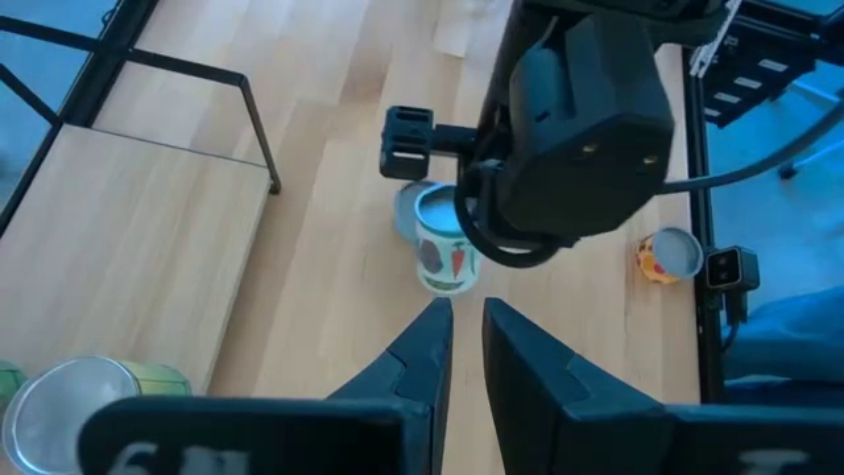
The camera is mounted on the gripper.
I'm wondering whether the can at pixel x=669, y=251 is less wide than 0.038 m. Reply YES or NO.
NO
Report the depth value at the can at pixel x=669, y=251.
Roughly 0.498 m from the viewpoint.
